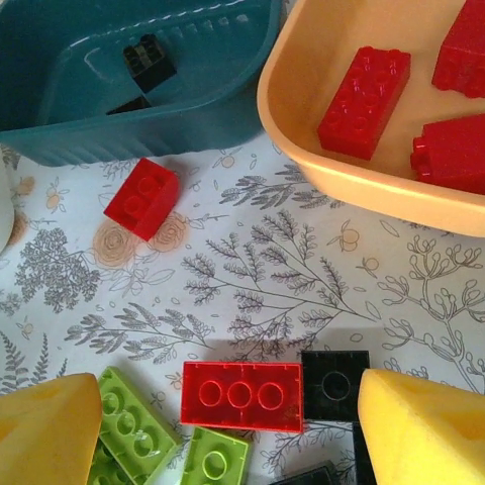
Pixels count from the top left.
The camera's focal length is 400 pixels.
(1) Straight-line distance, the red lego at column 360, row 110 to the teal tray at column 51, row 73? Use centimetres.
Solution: 28.6 centimeters.
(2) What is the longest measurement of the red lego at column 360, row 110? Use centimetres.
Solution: 6.4 centimeters.
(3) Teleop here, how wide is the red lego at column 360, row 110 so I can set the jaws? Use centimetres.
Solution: 3.4 centimeters.
